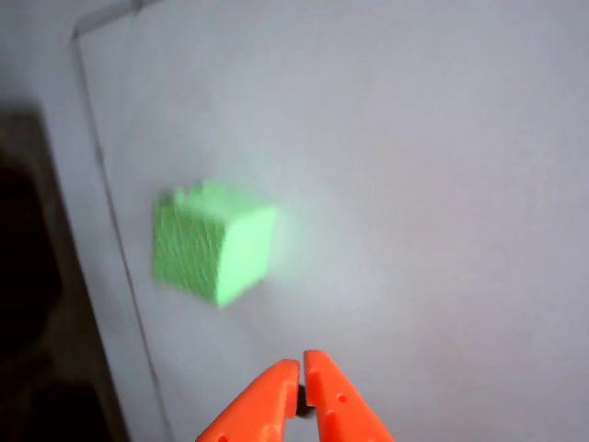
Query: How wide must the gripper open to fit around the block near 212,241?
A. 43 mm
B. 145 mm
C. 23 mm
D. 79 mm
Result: A
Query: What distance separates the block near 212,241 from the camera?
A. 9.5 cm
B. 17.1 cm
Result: A
